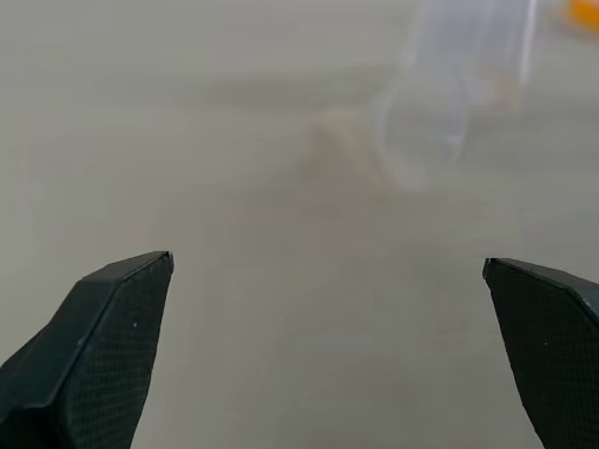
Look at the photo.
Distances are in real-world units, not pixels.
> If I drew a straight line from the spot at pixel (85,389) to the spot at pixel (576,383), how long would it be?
7.1 cm
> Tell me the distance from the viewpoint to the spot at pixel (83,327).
6.4 cm
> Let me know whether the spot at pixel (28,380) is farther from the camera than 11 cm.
No
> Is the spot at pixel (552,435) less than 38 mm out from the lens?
No
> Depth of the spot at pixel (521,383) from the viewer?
8.5 cm
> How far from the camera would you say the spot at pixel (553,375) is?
7.4 cm
